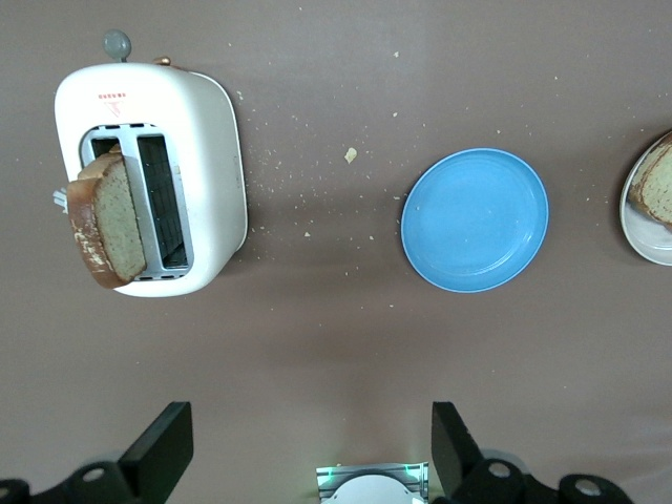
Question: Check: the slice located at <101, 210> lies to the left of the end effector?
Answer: Yep.

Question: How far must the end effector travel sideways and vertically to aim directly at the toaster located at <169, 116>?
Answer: Left: 5.6 inches / up: 6.7 inches.

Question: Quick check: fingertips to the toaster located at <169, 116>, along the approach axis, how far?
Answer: 8.3 inches.

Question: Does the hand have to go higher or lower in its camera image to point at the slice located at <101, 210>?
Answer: Up.

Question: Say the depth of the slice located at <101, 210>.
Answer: 12.9 inches.

